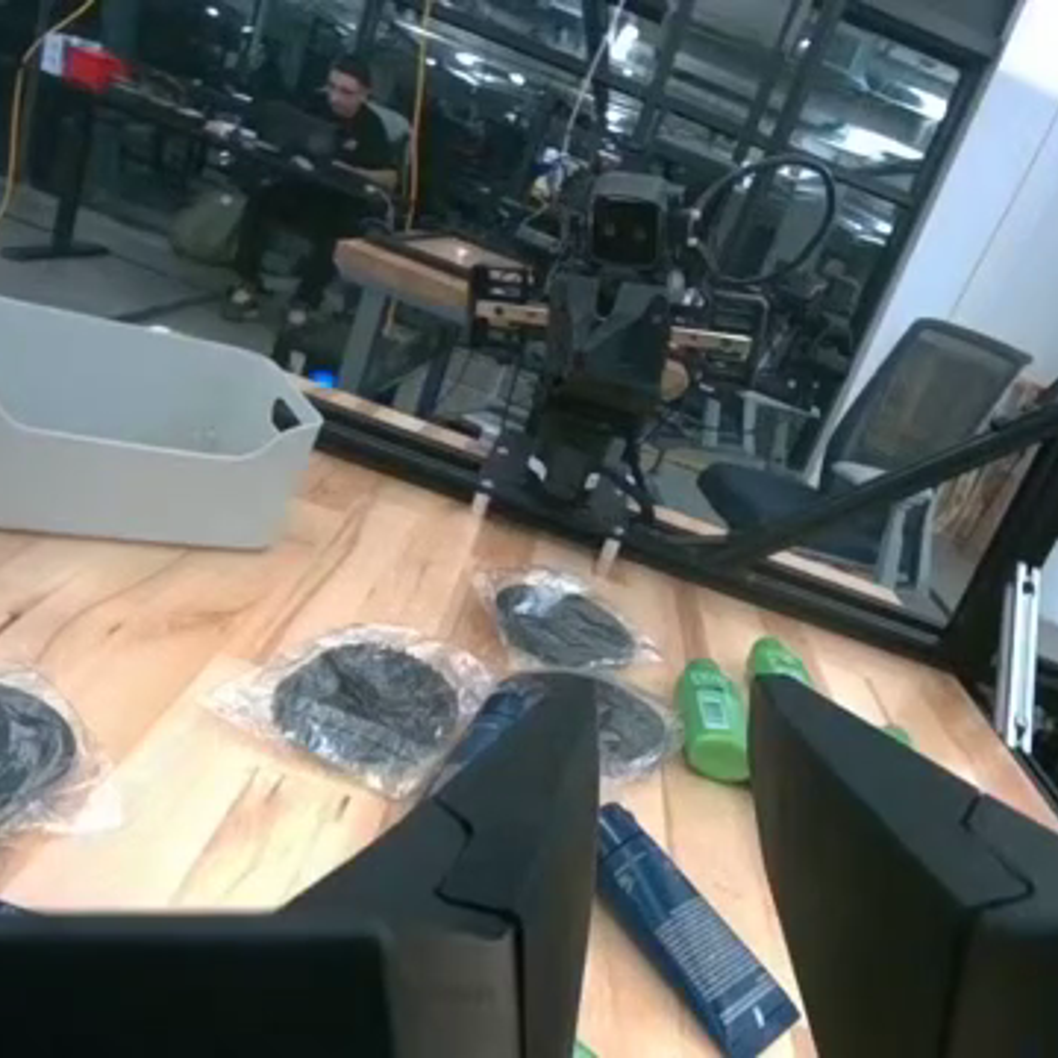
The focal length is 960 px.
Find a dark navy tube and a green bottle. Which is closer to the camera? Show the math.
Dark navy tube: pixel (739, 1000), depth ≈ 33.9 cm
Green bottle: pixel (712, 706), depth ≈ 50.9 cm
Compare the depths: 33.9 < 50.9
Closer: dark navy tube
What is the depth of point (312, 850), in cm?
34.3
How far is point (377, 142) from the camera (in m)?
3.850
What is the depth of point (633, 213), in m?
0.567
